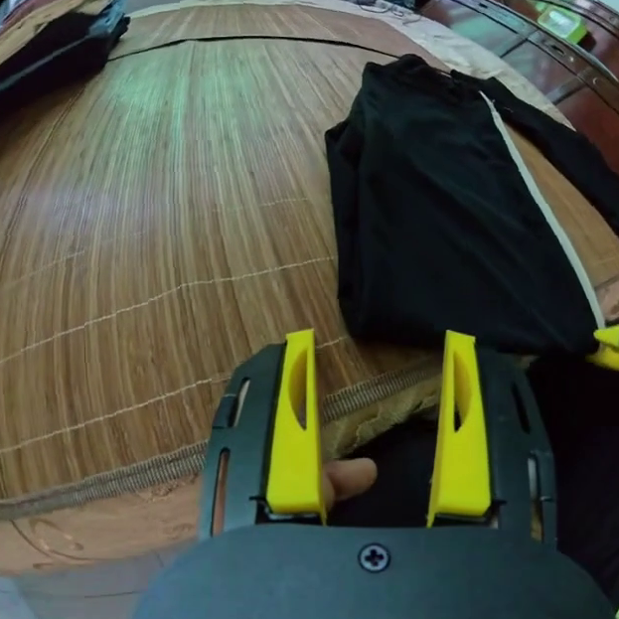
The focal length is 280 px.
The camera sees the point at 381,324 at a depth of 0.202 meters.
The depth of the point at 157,344 is 0.193 meters.
Measured from the camera, the closer of the point at 537,142 and the point at 258,302 is the point at 258,302.
